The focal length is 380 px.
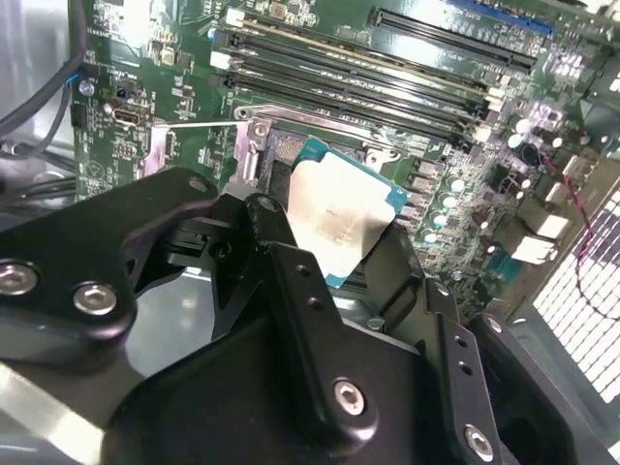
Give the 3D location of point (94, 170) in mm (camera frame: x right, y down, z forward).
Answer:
(-137, -38, 243)

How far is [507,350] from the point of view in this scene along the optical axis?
0.342ft

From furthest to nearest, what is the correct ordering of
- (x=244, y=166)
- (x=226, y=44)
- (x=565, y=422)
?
(x=244, y=166) > (x=226, y=44) > (x=565, y=422)

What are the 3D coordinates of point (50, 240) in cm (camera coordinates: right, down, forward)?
(-4.5, 0.2, 6.6)

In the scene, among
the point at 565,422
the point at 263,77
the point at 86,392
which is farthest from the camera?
the point at 263,77

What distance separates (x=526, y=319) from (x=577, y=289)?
44mm

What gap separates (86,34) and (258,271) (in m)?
0.190

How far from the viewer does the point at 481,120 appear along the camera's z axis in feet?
0.707

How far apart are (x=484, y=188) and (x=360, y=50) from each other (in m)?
0.122

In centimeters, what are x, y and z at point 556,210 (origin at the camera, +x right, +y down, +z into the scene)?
(15.5, -1.2, 23.7)

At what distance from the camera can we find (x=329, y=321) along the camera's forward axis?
2.99 inches

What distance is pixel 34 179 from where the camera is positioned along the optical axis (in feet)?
0.867

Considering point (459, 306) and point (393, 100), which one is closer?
point (393, 100)

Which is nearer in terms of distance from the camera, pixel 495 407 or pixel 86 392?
pixel 86 392

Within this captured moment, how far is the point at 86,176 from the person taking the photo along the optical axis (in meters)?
0.245

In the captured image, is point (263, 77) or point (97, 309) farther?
point (263, 77)

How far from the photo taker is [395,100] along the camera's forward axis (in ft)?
0.727

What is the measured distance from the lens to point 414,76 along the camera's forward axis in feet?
0.705

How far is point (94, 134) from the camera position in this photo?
0.231 metres

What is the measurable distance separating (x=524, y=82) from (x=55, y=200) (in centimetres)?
31.5

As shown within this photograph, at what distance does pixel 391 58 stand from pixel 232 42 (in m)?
0.086

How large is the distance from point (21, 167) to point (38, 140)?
0.092ft

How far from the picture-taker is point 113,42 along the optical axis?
0.205m
